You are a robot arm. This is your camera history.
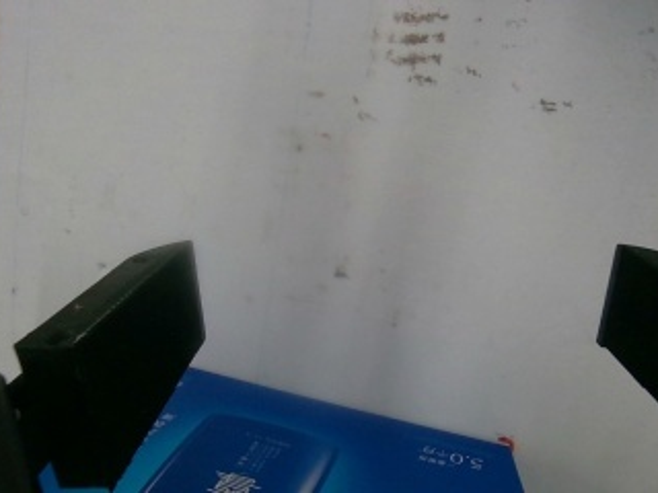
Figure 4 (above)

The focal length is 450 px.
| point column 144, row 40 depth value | 0.273 metres |
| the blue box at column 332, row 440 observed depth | 0.225 metres |
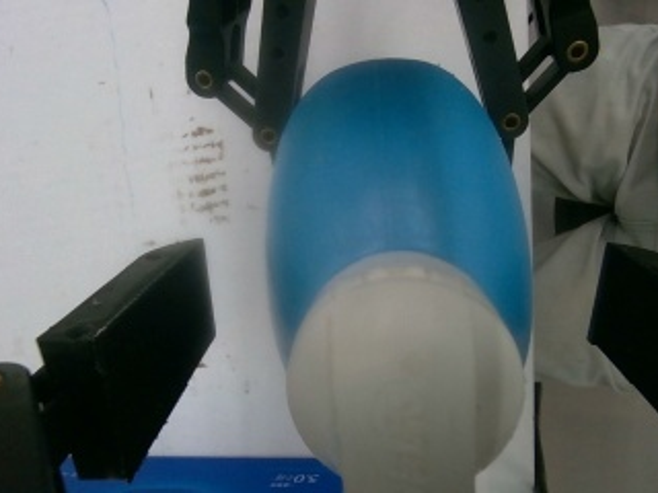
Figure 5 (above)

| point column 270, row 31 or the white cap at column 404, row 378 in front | The white cap at column 404, row 378 |
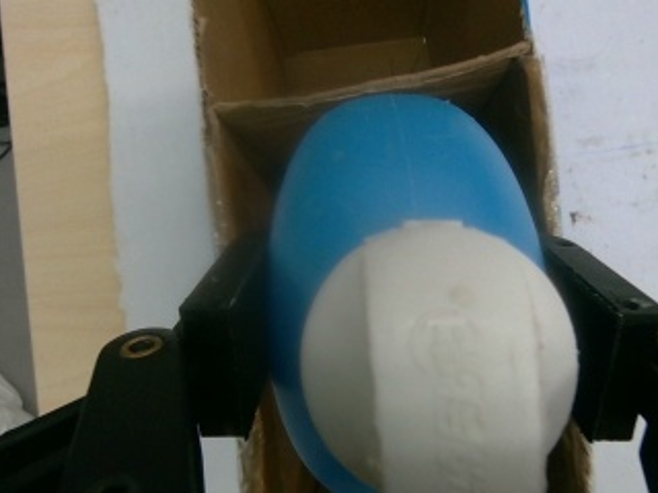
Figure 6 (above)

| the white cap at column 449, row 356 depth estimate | 0.055 metres |
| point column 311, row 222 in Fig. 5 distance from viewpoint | 0.081 metres |
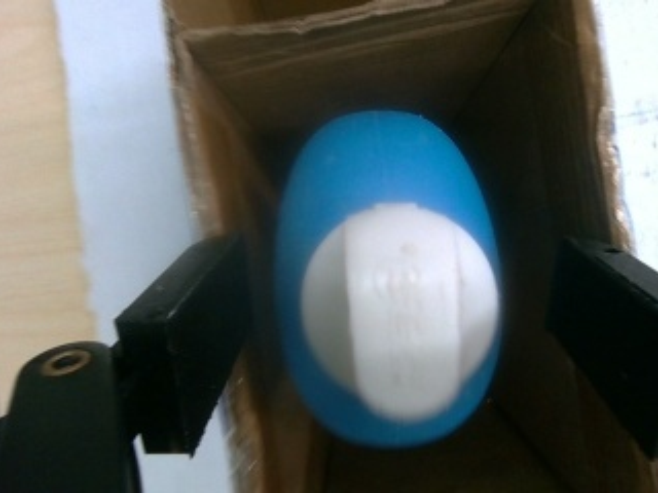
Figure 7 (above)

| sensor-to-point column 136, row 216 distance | 0.284 metres |
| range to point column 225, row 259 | 0.085 metres |
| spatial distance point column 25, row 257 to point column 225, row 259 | 0.277 metres |
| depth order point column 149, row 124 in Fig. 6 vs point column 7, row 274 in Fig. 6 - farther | Point column 7, row 274 in Fig. 6 |
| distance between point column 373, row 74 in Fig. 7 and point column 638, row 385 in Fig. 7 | 0.106 metres |
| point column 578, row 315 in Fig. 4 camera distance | 0.233 metres |
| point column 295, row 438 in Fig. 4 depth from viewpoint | 0.222 metres |
